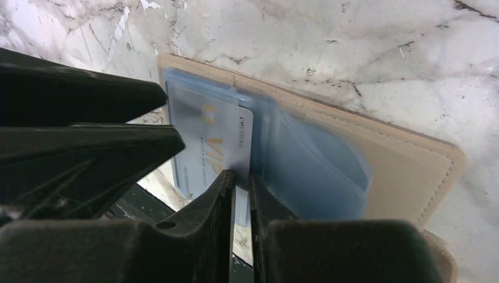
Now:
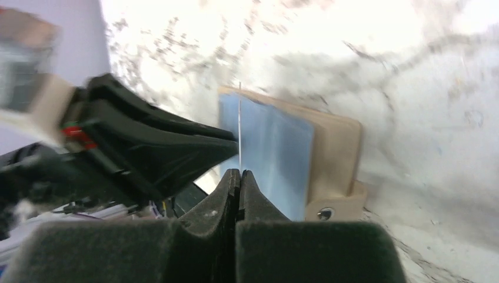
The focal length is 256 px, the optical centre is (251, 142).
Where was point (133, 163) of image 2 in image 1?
moved
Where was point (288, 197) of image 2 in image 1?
hidden
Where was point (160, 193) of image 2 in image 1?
moved
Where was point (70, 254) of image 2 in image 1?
on the gripper
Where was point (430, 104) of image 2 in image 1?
out of view
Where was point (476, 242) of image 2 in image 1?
out of view
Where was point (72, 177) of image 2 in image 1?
moved
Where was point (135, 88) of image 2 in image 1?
[7, 37]
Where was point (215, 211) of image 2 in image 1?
on the gripper
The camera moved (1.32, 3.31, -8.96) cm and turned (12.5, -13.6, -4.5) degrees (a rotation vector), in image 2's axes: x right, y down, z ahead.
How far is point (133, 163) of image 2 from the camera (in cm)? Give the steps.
In image 1: it moved, so can't triangulate
Depth ≈ 18.9 cm
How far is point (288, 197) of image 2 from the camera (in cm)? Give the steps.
In image 1: hidden, so can't triangulate
Depth ≈ 20.8 cm
